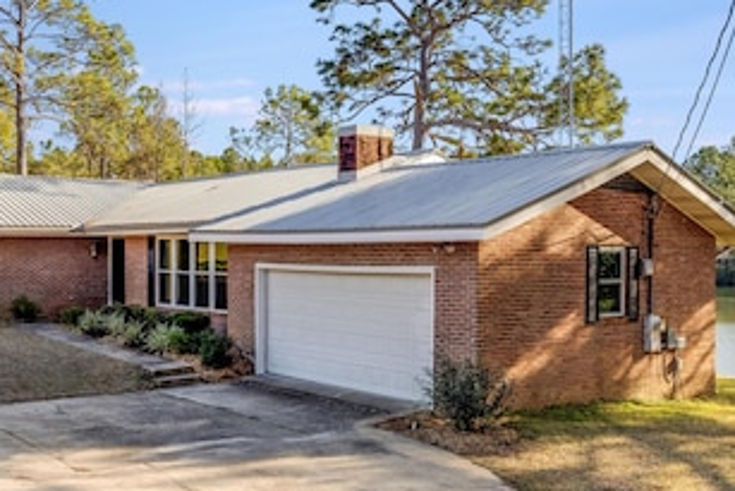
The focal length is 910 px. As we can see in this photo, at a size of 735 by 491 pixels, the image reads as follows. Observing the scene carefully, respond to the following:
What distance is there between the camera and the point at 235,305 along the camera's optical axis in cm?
1655

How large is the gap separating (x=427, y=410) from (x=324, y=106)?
2145 cm

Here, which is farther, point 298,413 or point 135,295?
point 135,295

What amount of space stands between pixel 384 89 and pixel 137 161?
20.8 m

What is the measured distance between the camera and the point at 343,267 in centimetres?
1404

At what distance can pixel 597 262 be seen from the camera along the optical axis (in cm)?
1365

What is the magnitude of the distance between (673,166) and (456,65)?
60.4 ft

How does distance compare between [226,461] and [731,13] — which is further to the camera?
[731,13]

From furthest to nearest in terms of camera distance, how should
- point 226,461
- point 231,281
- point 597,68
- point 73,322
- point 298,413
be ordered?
1. point 597,68
2. point 73,322
3. point 231,281
4. point 298,413
5. point 226,461

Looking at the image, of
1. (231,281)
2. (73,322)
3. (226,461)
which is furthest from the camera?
(73,322)

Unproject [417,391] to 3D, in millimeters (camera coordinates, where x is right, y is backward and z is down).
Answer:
(707, -13062, 2102)

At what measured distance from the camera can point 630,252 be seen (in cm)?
1419

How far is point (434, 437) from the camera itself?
11.0m

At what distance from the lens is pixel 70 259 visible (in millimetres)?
23089

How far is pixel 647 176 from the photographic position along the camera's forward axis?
557 inches

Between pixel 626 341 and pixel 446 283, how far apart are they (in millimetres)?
3507

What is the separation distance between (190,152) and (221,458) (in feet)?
133

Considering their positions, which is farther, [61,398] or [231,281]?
[231,281]

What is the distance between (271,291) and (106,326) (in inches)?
221

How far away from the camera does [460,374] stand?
11567 mm

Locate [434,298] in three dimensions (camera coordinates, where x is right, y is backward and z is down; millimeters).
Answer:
(912, -12600, 731)

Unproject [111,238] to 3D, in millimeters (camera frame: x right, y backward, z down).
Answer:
(-6521, -22647, -181)

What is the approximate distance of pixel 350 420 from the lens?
12090mm
